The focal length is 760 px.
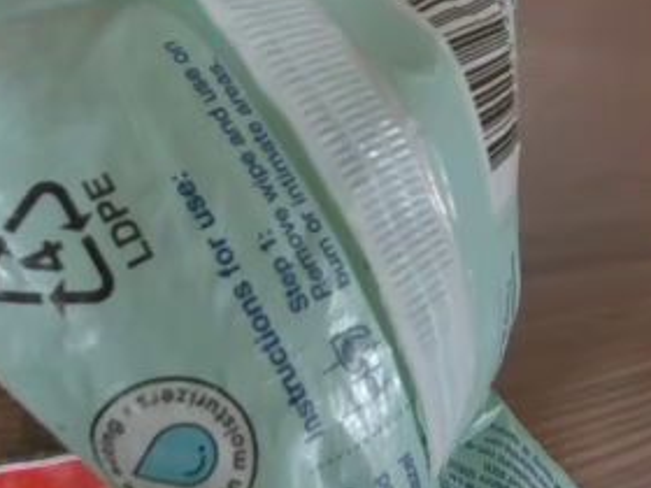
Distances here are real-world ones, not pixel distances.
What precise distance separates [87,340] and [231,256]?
0.050ft

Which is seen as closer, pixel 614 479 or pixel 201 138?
pixel 201 138

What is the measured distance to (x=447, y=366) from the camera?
0.087 metres

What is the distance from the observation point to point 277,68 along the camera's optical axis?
82mm

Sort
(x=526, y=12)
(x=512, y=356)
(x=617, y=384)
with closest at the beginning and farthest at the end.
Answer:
(x=526, y=12), (x=512, y=356), (x=617, y=384)

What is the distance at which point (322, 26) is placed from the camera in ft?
0.288

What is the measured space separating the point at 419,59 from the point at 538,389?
0.155 meters

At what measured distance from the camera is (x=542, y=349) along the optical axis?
0.723 feet

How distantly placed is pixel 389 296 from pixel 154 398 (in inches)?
1.08

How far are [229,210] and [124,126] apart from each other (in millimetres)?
13

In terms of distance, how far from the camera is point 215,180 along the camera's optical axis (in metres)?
0.074

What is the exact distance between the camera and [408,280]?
0.084 m

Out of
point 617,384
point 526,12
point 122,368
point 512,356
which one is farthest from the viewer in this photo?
point 617,384

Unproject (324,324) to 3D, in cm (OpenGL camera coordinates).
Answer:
(0.0, -0.8, -7.4)

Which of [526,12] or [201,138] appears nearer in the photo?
[201,138]

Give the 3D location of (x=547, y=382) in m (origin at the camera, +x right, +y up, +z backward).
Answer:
(0.067, -0.042, -0.224)

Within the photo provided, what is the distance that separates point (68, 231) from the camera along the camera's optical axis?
2.77 inches

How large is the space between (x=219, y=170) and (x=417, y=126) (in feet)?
0.085

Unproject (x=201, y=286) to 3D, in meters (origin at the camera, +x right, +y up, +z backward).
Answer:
(-0.012, -0.004, -0.070)

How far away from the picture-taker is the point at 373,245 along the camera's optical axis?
0.266 ft

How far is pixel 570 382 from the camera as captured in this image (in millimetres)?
229

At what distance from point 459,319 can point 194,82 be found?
0.040 m
